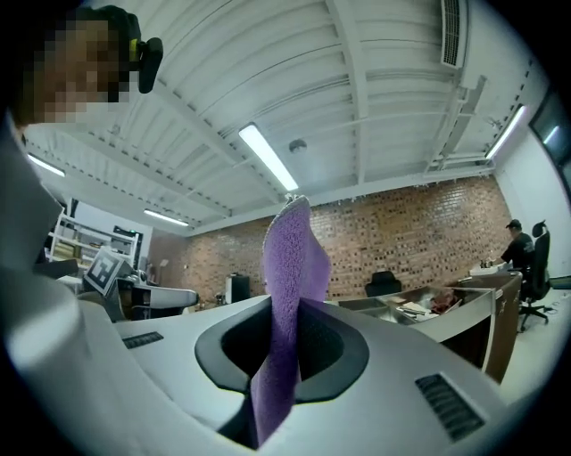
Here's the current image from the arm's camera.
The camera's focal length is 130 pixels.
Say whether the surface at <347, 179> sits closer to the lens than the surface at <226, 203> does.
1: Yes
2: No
1

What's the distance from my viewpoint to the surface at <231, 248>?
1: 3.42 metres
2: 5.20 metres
2

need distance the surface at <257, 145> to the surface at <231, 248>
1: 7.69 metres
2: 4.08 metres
2

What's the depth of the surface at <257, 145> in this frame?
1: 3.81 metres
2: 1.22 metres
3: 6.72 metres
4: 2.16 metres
4

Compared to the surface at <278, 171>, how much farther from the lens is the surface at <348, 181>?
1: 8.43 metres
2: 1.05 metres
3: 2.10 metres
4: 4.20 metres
2

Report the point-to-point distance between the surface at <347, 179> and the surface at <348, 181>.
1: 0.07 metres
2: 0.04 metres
1

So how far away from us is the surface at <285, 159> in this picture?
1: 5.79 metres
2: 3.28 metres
2

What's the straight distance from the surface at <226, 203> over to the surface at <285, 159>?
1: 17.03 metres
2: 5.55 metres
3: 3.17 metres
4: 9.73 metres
3

